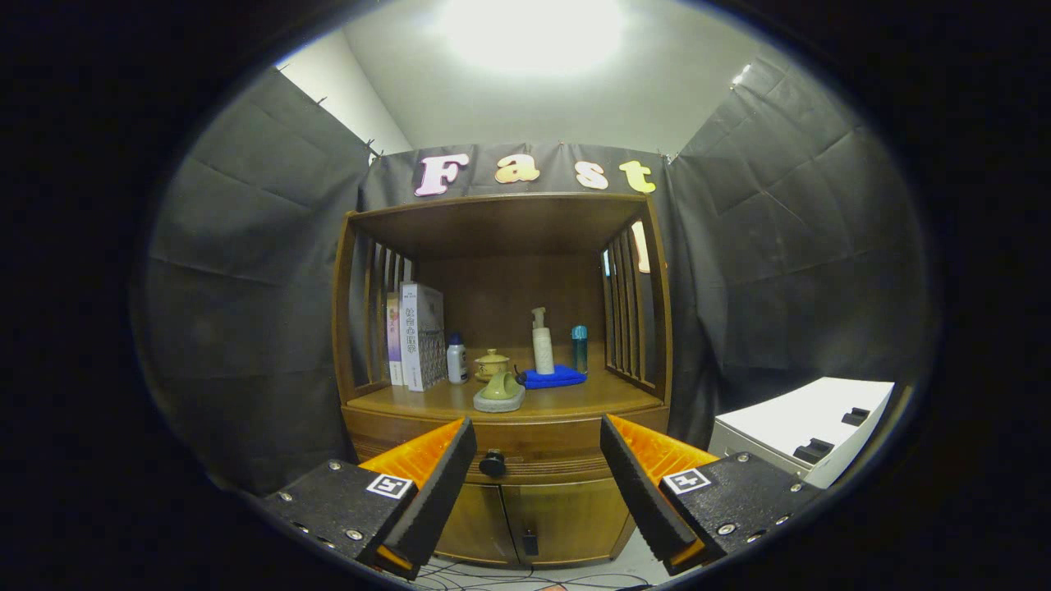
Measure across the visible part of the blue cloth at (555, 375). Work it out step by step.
True size ≈ 11.3 cm
Edges: (526, 379), (580, 373)
Size in pixels = √((580 − 526)² + (379 − 373)²) = 54 px
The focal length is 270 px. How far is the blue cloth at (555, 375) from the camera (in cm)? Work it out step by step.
Depth = focal length × true size ÷ size in pixels = 270 × 11.3 ÷ 54 = 56.5 cm
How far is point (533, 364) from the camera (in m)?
0.685
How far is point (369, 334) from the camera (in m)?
0.464
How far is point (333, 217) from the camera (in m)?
0.895
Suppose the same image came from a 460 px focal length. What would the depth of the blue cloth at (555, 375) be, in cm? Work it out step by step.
Depth = focal length × true size ÷ size in pixels = 460 × 11.3 ÷ 54 = 96.3 cm
